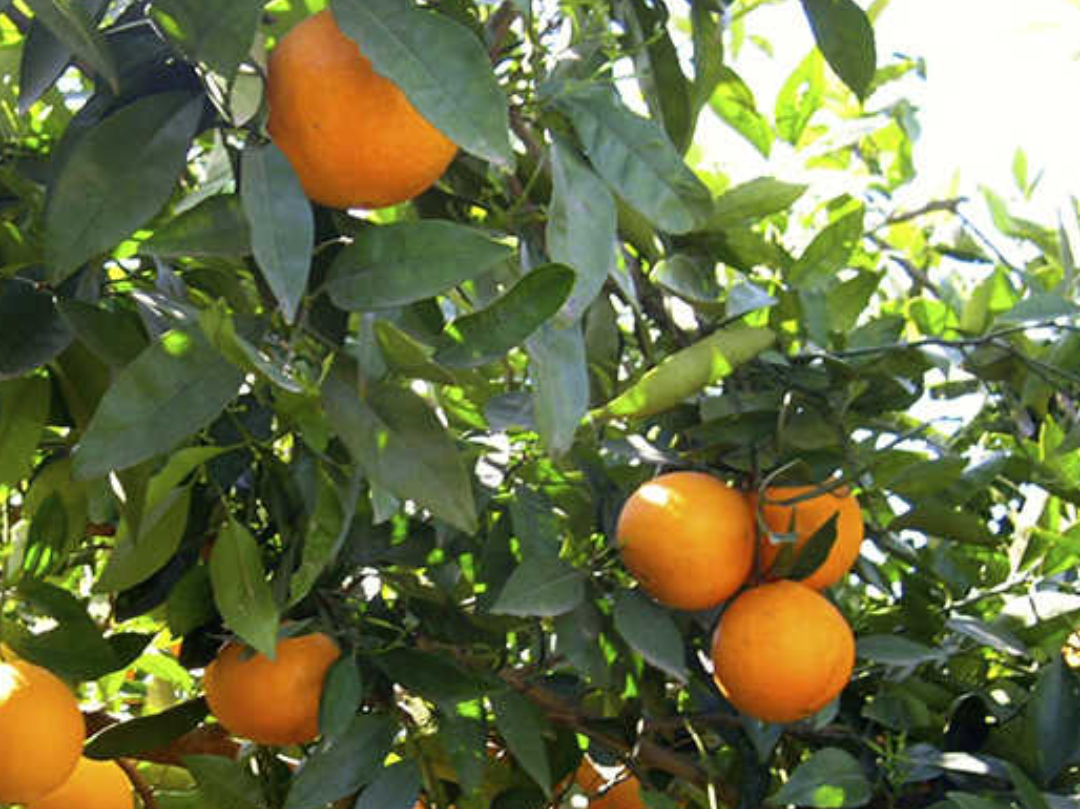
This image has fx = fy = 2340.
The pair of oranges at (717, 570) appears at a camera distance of 111.9 cm.
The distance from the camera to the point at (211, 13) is 80.5 cm.
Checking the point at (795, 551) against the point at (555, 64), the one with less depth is the point at (555, 64).
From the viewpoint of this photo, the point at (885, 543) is 122.4 cm away.
